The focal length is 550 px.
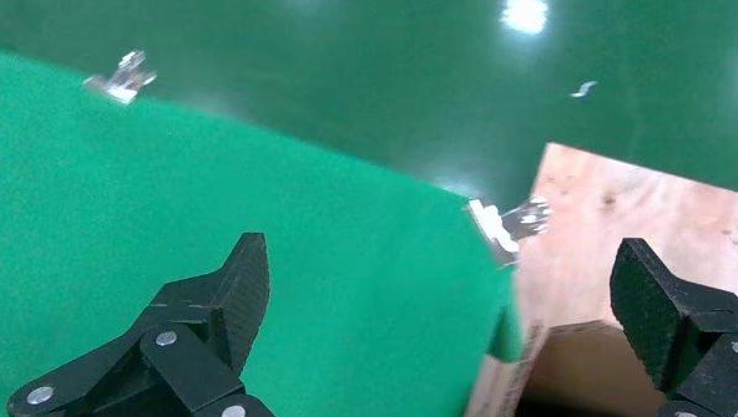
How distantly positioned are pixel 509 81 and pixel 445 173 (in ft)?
0.39

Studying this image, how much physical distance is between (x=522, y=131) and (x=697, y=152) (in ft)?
0.54

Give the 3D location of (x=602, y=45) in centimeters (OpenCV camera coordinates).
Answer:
(24.7, -17.3, 55.9)

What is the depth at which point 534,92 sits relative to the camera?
544 millimetres

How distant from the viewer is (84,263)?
0.55m

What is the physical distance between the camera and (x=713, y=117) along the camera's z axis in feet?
1.64

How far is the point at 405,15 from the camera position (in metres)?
0.60

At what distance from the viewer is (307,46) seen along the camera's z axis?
2.030 ft

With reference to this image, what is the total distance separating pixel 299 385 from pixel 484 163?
0.27 meters

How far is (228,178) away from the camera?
1.836ft

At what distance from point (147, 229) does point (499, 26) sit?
42.4 cm

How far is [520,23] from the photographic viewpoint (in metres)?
0.59

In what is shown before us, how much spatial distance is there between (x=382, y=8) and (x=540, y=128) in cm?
22.6

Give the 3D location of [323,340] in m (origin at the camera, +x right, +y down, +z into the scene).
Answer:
(-0.040, 0.118, 0.489)

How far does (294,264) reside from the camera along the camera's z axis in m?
0.52

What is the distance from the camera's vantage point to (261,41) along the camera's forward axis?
626 millimetres

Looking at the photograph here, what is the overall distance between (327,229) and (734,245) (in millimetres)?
374

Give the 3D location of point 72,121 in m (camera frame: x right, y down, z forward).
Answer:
(-0.321, -0.095, 0.618)
